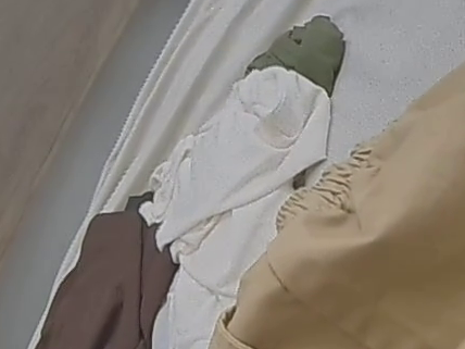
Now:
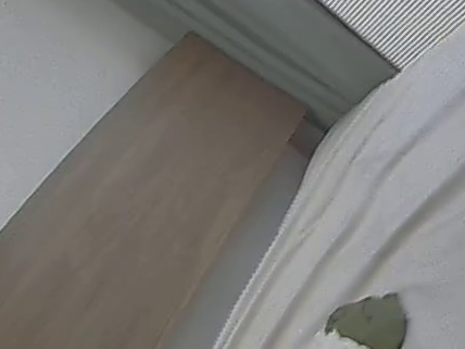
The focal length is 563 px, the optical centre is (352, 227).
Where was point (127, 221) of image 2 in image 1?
[11, 14]
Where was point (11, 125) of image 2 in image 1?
out of view
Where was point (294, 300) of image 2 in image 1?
[206, 66]
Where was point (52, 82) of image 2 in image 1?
out of view
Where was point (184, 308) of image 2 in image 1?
[81, 105]
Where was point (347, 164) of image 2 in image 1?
out of view
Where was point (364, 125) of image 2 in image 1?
out of view
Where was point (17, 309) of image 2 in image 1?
out of view
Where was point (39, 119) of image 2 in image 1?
out of view
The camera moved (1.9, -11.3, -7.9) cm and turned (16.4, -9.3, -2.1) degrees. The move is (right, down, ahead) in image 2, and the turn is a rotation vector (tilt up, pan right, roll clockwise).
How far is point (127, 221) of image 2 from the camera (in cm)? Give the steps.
In image 1: (11, 14)
Lens distortion: too large to triangulate
Depth ≈ 114.4 cm
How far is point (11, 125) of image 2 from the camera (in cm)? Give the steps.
In image 1: out of view, so can't triangulate
Depth ≈ 113.0 cm
